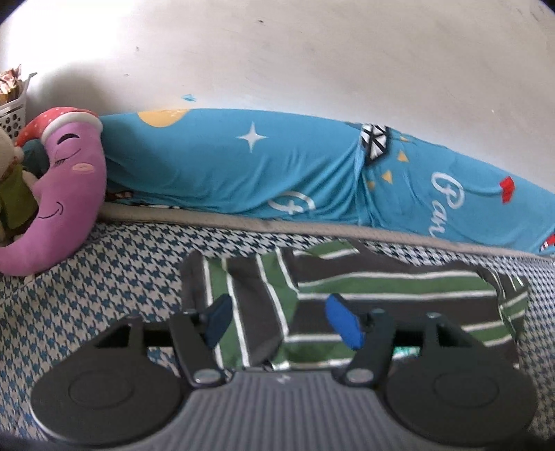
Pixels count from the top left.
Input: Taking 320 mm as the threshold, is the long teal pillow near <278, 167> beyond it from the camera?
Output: yes
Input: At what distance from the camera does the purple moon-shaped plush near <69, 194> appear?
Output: 281 mm
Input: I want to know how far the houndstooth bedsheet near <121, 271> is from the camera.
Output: 315 mm
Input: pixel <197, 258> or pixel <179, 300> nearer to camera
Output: pixel <179, 300>
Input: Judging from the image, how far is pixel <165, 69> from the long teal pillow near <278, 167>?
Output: 319 mm
